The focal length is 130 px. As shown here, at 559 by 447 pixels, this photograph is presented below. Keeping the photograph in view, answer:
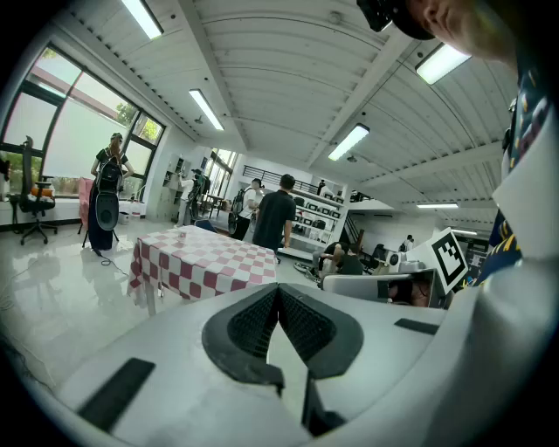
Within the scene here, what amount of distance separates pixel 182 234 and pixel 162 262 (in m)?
0.217

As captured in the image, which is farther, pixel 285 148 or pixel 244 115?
pixel 285 148

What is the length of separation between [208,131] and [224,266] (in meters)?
4.349

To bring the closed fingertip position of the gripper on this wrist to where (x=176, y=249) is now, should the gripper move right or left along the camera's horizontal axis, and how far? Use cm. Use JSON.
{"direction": "left", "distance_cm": 55.8}

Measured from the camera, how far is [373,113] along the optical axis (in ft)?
4.370

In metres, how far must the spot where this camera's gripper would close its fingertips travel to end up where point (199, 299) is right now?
0.710

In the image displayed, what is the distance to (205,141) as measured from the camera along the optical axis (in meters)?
3.746

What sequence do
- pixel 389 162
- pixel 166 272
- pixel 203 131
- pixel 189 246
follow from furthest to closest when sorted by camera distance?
pixel 203 131 → pixel 389 162 → pixel 189 246 → pixel 166 272

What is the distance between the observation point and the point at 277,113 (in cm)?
210.8

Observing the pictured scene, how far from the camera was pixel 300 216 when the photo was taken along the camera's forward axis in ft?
12.103

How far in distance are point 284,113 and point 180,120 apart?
9.684 feet

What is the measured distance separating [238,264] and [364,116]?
2.515m

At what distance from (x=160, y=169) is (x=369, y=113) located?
449.6 cm

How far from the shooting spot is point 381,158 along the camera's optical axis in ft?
7.551

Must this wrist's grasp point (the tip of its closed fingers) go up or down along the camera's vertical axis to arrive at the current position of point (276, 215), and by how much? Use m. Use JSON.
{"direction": "up", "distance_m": 0.122}

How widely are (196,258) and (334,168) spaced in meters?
4.159

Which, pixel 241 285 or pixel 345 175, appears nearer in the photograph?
pixel 241 285

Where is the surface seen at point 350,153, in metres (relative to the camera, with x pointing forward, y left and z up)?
(2.604, -1.670, 1.564)

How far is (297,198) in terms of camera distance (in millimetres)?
3635

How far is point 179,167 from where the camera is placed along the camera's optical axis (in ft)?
9.831

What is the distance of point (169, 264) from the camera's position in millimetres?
543

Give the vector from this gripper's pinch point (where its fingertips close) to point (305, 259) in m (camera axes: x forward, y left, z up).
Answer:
(3.642, -0.799, -1.088)

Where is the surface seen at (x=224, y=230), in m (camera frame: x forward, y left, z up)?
(3.725, 1.563, -0.263)

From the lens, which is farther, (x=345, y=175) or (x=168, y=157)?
(x=345, y=175)

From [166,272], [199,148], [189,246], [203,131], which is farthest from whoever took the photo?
[199,148]

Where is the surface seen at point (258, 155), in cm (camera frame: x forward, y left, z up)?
(395.1, 63.5, 210.4)

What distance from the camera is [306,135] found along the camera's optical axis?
2474 mm
